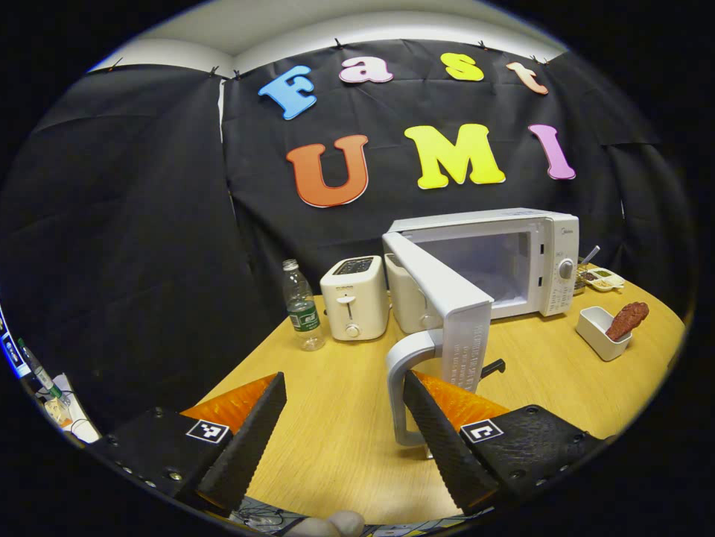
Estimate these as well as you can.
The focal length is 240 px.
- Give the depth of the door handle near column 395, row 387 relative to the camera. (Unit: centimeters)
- 14 cm
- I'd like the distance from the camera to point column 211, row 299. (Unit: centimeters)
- 69 cm
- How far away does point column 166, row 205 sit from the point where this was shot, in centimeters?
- 54 cm
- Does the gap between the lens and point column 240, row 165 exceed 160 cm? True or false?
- False
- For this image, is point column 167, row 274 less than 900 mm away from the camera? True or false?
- True
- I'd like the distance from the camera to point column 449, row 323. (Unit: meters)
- 0.11 m
